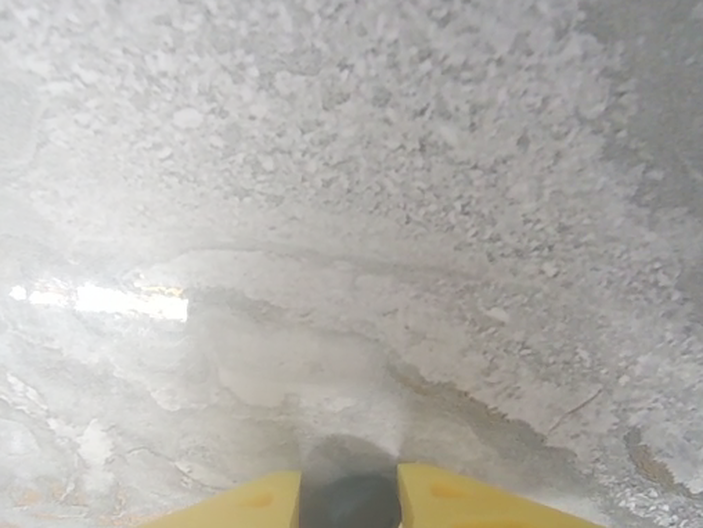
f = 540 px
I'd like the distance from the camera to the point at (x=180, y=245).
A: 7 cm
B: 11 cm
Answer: A
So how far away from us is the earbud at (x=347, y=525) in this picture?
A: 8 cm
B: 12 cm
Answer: A
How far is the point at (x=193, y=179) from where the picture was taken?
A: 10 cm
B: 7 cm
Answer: B
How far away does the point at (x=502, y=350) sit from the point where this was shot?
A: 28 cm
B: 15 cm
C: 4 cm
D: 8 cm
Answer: D
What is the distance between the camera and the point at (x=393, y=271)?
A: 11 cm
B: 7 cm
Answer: B
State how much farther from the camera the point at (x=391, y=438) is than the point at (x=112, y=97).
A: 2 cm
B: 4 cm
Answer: A
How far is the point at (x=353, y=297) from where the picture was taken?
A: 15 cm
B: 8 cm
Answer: B
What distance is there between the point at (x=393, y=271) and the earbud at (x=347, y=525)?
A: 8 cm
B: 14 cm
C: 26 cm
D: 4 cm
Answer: D
